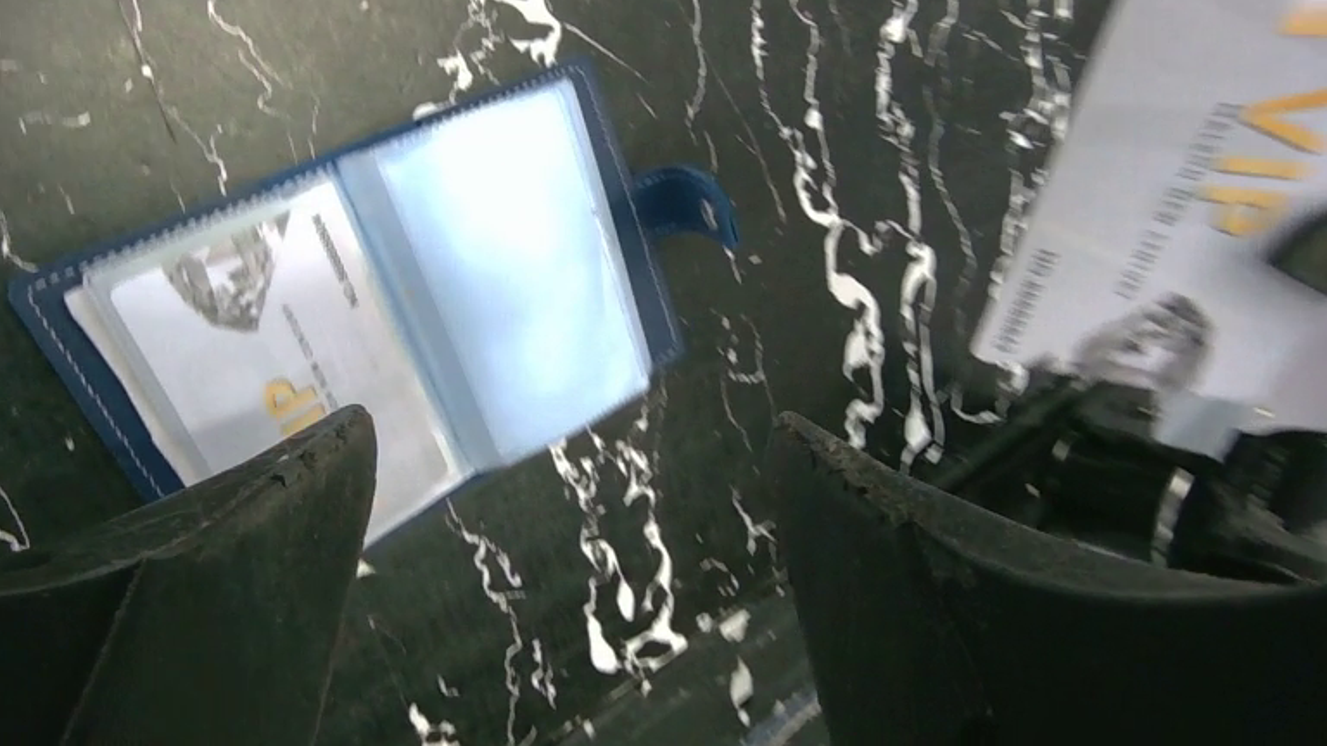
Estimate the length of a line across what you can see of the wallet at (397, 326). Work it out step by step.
Actual size ~ 16.7 cm
Endpoints: (106, 442), (726, 196)
Size in pixels = sqrt((726 - 106)**2 + (442 - 196)**2) = 667 px
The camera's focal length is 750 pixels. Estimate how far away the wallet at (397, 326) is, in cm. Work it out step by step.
Distance = focal length * actual size / size in pixels = 750 * 16.7 / 667 = 18.8 cm
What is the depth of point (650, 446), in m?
0.263
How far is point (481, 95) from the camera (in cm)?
20.9
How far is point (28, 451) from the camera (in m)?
0.170
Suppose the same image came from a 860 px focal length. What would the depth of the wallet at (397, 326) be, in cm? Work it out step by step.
Distance = focal length * actual size / size in pixels = 860 * 16.7 / 667 = 21.5 cm
